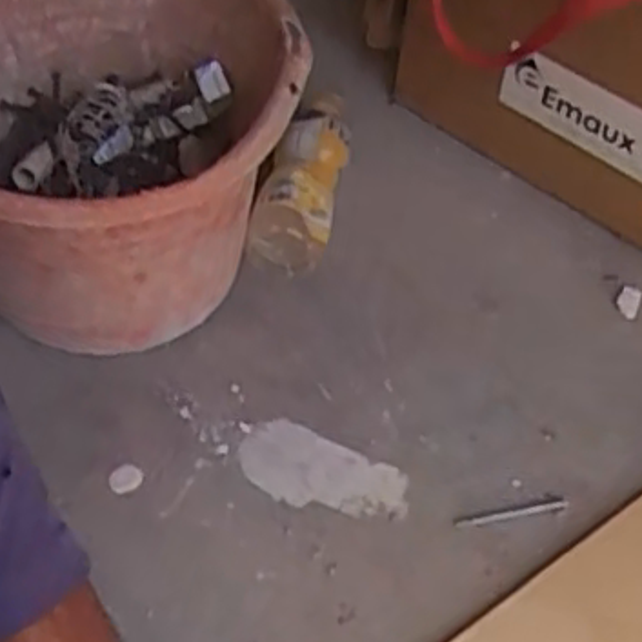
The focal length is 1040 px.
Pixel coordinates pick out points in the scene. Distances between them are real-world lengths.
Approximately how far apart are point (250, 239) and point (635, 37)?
29.4 cm

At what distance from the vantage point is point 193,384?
703 millimetres

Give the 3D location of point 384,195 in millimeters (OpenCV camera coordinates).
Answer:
(52, -102, 839)

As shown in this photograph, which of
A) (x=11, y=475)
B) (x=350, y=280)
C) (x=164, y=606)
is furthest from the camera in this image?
(x=350, y=280)

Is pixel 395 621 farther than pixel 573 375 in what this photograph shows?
No

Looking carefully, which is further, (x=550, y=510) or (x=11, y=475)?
(x=550, y=510)

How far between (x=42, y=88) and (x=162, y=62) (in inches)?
3.60

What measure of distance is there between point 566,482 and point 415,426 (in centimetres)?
10.3

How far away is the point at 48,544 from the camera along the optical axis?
0.391 metres

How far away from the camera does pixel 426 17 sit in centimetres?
75.3

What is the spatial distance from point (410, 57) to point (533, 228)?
0.549 ft

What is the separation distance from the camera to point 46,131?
0.749 meters

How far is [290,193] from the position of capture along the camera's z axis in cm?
73.4

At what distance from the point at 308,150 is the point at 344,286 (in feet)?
0.347

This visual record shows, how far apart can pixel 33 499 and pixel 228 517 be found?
268 mm

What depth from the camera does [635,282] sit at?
793 millimetres

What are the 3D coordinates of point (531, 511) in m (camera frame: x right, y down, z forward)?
(0.133, 0.120, 0.668)

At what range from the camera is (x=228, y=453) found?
2.198ft

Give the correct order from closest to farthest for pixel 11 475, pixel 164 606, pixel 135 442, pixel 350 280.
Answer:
pixel 11 475 < pixel 164 606 < pixel 135 442 < pixel 350 280

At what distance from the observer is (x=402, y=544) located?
648mm

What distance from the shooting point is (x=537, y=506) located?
66.9 cm

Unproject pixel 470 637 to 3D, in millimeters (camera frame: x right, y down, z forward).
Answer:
(85, 179, 607)
